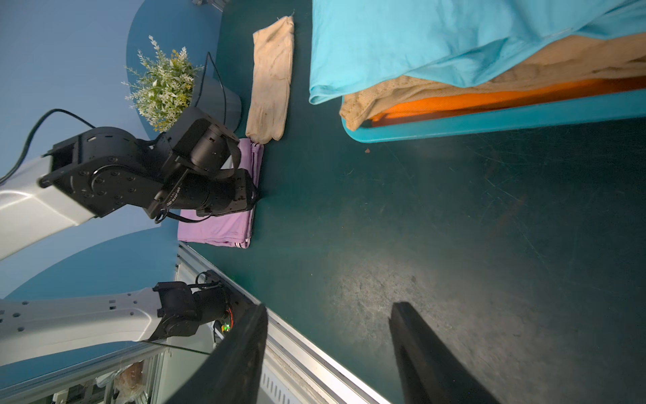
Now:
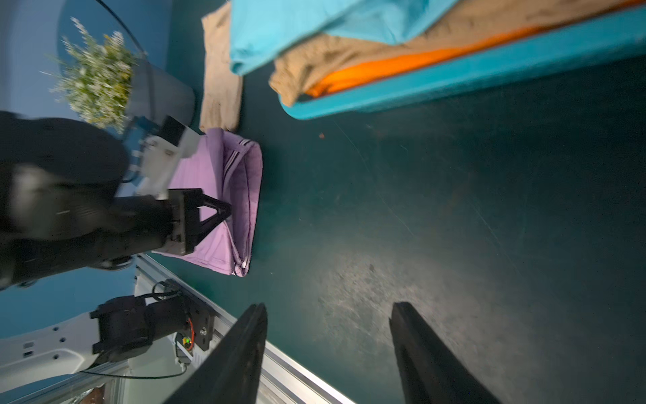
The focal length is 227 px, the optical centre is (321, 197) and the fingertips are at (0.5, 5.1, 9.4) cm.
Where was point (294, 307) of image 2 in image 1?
[333, 308]
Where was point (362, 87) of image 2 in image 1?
[426, 121]
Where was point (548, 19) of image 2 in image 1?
[615, 74]
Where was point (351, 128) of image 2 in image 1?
[398, 146]
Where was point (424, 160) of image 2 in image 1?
[472, 182]
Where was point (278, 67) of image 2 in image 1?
[349, 98]
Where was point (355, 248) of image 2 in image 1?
[398, 259]
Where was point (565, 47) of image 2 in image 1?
[637, 108]
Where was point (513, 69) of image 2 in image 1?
[582, 120]
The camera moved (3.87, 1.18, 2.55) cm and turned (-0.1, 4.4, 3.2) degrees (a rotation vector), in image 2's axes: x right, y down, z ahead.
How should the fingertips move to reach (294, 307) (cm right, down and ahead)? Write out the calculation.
Match in image 1: (333, 308)
Lens distortion: small
Corrected for the turn = (333, 308) rotated by (0.1, -4.4, -3.2) degrees = (322, 307)
Shift in x = 322 - 294 = 28 px
Pixels from centre = 322 - 321 = 1 px
Depth = (focal length × move right - pixels from centre × move ahead) / shift = (227 × 3.87 - 1 × 2.55) / 28 = (878.49 - 2.55) / 28 = 875.94 / 28 = 31.3 cm
Right of the camera ≈ -3.7 cm
Down from the camera ≈ 14.2 cm
From the fingertips = (right, down, depth) - fingertips = (-3.7, 14.2, 31.3) - (0.5, 5.1, 9.4) = (-4.2, 9.1, 21.9) cm
Between the fingers? no
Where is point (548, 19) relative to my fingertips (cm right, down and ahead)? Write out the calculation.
Match in image 1: (615, 74)
Lens distortion: small
Corrected for the turn = (615, 74) rotated by (0.1, -4.4, -3.2) degrees = (566, 70)
Shift in y = 70 - 19 = 51 px
Pixels from centre = 70 - 197 = -127 px
Depth = (focal length × move down - pixels from centre × move ahead) / shift = (227 × 1.18 - (-127) × 2.55) / 51 = (267.86 - (-323.85)) / 51 = 591.71 / 51 = 11.6 cm
Right of the camera ≈ 11.7 cm
Down from the camera ≈ -8.5 cm
From the fingertips = (right, down, depth) - fingertips = (11.7, -8.5, 11.6) - (0.5, 5.1, 9.4) = (11.2, -13.6, 2.2) cm
Between the fingers? no
